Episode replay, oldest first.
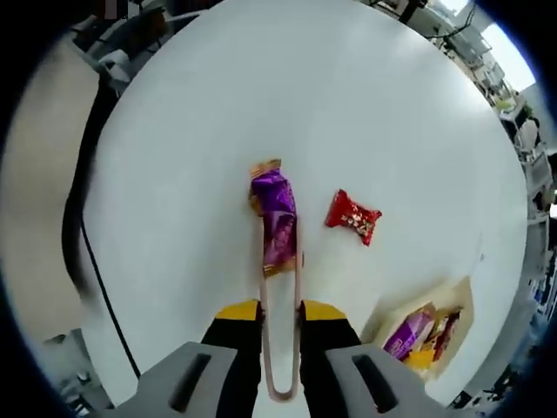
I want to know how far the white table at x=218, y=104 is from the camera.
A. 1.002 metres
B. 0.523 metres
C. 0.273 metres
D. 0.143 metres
D
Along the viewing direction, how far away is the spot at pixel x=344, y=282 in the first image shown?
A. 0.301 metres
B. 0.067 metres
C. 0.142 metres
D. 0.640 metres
C
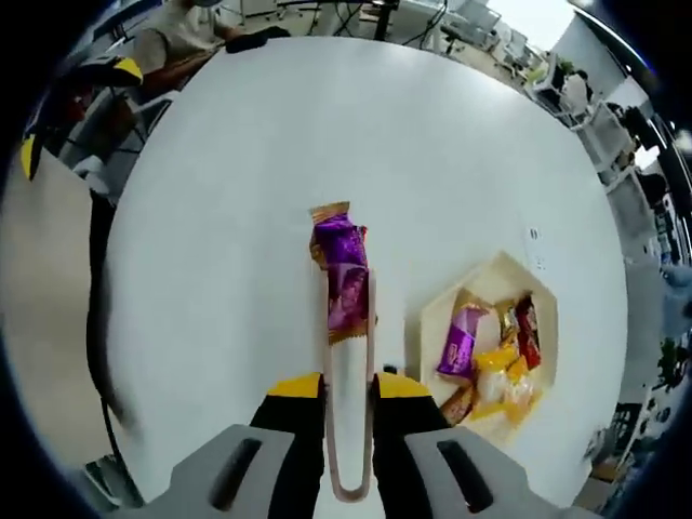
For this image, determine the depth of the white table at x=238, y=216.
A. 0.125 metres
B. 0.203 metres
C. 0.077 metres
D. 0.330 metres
B
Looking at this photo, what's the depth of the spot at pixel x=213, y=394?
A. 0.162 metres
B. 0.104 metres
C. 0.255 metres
A
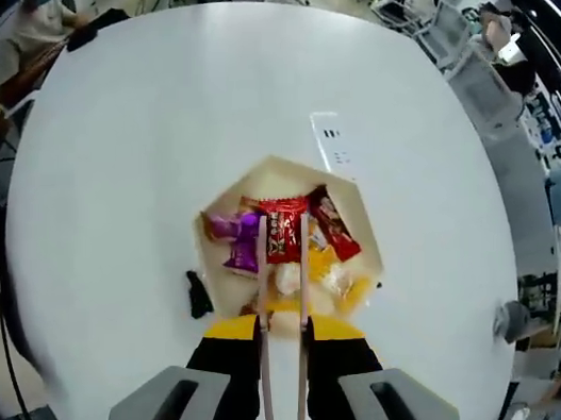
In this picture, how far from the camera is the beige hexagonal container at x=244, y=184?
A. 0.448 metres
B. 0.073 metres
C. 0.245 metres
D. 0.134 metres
C
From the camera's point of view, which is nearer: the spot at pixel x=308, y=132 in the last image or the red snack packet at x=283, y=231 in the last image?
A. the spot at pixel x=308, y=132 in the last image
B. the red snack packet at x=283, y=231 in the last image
B
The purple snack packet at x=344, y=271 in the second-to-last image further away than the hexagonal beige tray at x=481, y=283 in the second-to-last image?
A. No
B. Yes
A
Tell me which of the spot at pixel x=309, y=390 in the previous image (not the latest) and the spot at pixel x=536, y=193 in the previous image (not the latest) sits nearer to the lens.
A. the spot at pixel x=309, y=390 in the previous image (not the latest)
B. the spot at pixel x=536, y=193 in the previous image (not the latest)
A
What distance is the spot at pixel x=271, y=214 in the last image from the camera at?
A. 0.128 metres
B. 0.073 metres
A
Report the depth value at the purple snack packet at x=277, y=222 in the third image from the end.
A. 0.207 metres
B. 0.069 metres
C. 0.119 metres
C
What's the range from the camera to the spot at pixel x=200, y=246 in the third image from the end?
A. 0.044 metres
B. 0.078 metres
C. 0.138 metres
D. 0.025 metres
C
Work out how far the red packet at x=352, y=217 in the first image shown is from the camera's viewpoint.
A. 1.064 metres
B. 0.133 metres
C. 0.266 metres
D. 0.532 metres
B
